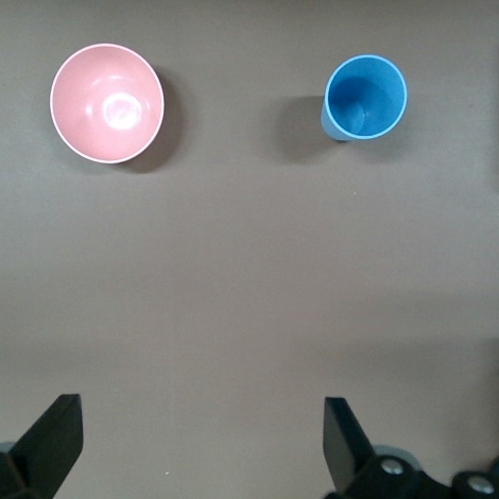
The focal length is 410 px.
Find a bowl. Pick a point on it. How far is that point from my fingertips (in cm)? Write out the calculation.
Where the fingertips would meet: pixel (207, 406), depth ≈ 16.4 cm
Bowl: pixel (107, 101), depth ≈ 51.8 cm
Ahead = object depth − fingertip depth = 51.8 − 16.4 = 35.4 cm
Right of the fingertips ≈ -14.9 cm
Down from the fingertips ≈ -25.6 cm
Straight-line distance = √(ahead² + right² + down²) = √(35.4² + (-14.9)² + (-25.6)²) = 46.2 cm
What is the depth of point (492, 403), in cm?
56.1
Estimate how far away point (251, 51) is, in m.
0.514
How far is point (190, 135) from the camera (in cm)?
53.1
